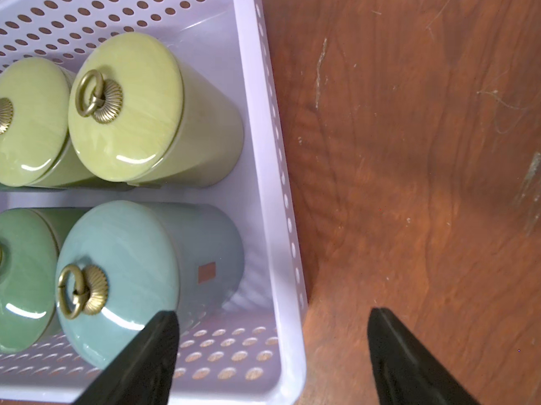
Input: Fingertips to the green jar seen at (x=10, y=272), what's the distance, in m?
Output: Estimated at 0.17 m.
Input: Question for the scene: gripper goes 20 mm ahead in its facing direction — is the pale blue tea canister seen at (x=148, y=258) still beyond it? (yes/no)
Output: yes
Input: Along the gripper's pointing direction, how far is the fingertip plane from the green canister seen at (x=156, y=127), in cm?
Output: Approximately 7 cm.
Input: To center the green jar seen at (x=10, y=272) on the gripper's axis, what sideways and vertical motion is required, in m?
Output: You'd move 0.15 m to the left and 0.03 m down.
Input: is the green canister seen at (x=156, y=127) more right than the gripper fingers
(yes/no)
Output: no
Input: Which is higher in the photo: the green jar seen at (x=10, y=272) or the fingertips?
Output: The green jar seen at (x=10, y=272) is higher in the photo.
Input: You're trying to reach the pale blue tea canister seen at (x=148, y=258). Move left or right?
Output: left
